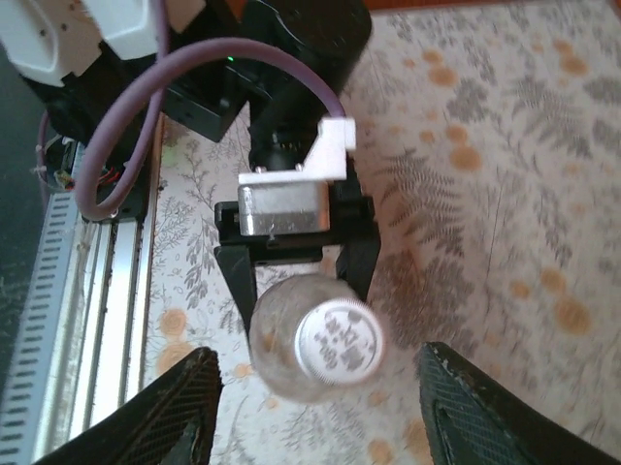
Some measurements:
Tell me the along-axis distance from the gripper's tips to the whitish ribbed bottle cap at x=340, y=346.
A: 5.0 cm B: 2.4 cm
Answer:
B
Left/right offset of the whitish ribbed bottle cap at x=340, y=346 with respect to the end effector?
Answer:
0.7 cm right
